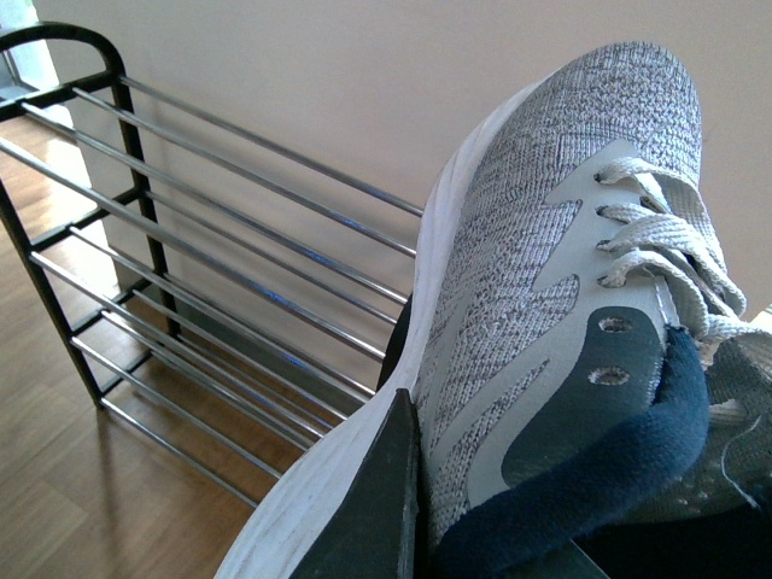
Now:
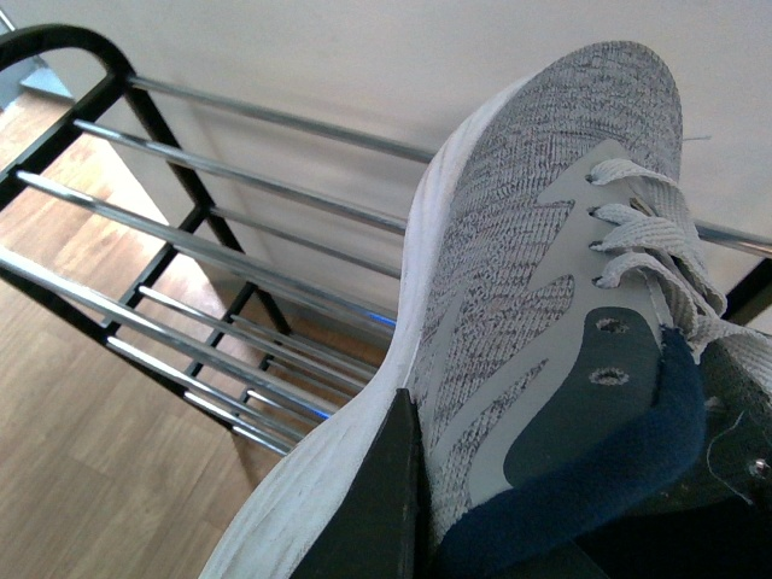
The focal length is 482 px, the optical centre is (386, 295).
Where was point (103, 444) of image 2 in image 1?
out of view
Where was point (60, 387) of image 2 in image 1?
out of view
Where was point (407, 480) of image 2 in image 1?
on the gripper
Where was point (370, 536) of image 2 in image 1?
on the gripper
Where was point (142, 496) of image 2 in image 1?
out of view
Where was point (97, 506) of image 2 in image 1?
out of view
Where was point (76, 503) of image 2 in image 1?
out of view
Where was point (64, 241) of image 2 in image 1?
out of view
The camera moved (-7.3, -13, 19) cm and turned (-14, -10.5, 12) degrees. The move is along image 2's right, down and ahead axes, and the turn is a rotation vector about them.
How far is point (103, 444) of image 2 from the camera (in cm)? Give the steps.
Match in image 1: out of view, so can't triangulate
Depth ~ 83.5 cm
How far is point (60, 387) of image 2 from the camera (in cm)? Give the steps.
Match in image 1: out of view, so can't triangulate
Depth ~ 89.3 cm
